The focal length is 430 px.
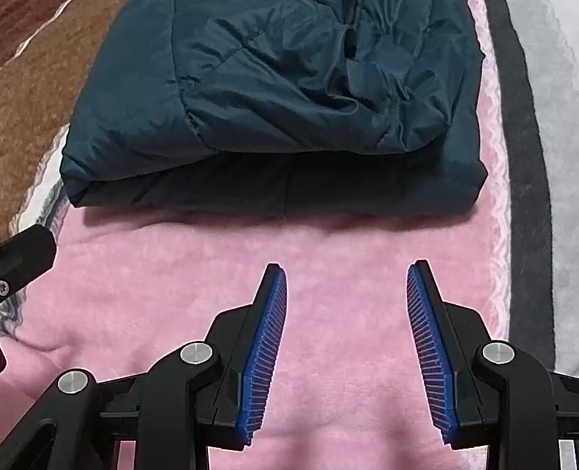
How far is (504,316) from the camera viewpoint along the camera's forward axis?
213 mm

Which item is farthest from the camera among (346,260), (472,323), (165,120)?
(346,260)

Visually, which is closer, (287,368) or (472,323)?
(472,323)

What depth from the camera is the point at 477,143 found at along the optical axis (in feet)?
0.733

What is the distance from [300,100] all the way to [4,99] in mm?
473

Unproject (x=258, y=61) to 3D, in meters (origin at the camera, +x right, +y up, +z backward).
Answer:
(-0.018, 0.089, -0.205)

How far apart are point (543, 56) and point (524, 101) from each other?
67 mm

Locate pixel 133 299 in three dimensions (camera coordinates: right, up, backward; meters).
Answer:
(-0.104, -0.045, -0.265)

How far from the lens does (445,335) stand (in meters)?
0.088

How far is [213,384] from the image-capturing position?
0.269ft

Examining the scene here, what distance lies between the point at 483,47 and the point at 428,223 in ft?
0.621

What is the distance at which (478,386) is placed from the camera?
0.240 feet

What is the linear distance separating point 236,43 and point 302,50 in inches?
1.51

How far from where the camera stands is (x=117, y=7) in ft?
1.683

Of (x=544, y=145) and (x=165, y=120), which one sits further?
(x=544, y=145)

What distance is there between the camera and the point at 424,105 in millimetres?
195

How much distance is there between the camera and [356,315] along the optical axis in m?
0.234

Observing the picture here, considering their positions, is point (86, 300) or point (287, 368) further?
point (86, 300)

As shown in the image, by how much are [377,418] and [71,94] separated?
426 millimetres

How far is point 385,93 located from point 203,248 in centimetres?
15.1

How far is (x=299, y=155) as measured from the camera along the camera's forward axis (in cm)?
23.8

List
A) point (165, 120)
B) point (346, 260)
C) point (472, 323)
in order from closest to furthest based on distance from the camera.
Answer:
point (472, 323) < point (165, 120) < point (346, 260)

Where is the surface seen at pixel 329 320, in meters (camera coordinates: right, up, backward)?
(0.022, -0.049, -0.236)
